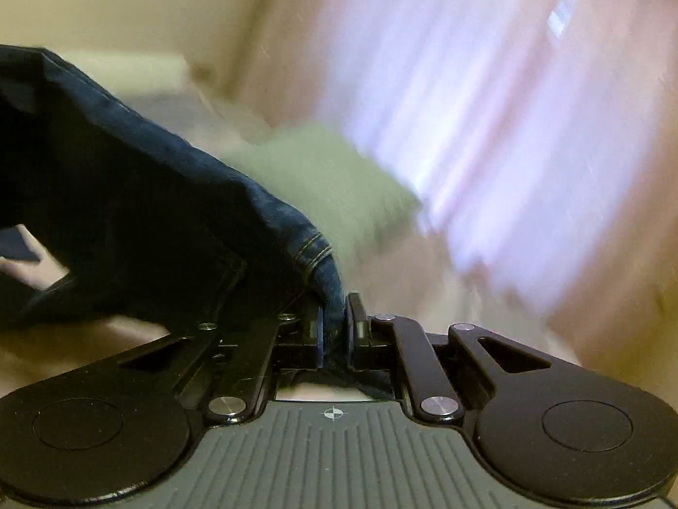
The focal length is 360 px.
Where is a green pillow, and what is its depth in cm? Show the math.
Location: (308, 165)
Edges: (275, 136), (383, 241)
Size in the image = sqrt((383 - 275)^2 + (241 - 136)^2) = 151 px
Real size: about 32.3 cm
Depth = focal length * real size / size in the image = 360 * 32.3 / 151 = 77.0 cm
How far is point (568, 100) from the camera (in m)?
1.123
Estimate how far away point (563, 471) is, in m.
0.034
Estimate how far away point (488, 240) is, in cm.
139.2
